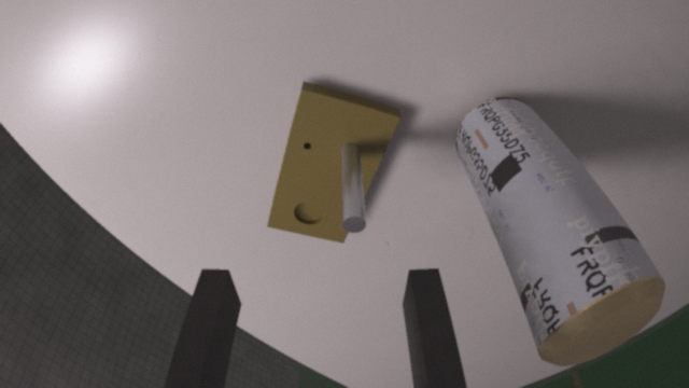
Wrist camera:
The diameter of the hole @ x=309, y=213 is 1.9 cm.
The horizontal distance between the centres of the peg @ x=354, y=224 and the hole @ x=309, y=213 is 5.3 cm.
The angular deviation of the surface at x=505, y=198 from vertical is 0°.
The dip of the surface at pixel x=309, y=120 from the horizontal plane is 0°.
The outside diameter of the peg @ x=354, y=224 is 1.0 cm.
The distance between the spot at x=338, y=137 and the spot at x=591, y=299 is 14.0 cm.
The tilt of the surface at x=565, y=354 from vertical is 90°.
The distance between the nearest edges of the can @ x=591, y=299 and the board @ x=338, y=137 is 3.6 cm.
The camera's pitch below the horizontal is 51°.
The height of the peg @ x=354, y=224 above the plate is 5.8 cm.
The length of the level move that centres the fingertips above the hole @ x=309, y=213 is 3.8 cm.
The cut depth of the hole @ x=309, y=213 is 0.4 cm.
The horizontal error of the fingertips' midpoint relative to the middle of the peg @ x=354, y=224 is 1.8 cm.
